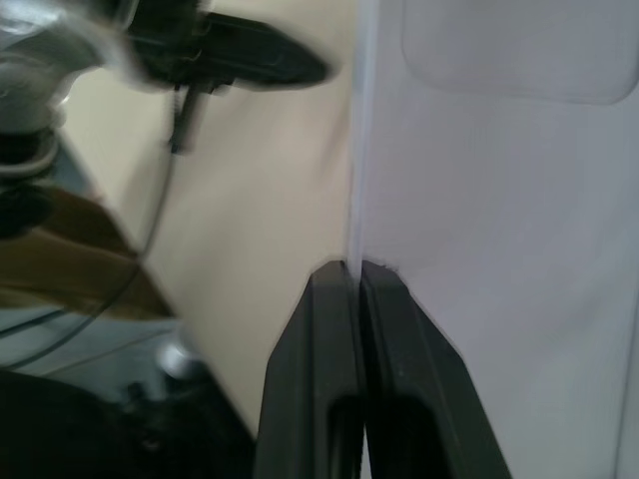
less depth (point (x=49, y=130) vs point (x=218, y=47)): point (x=218, y=47)
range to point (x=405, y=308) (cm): 7.0
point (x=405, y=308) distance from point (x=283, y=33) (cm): 16.9
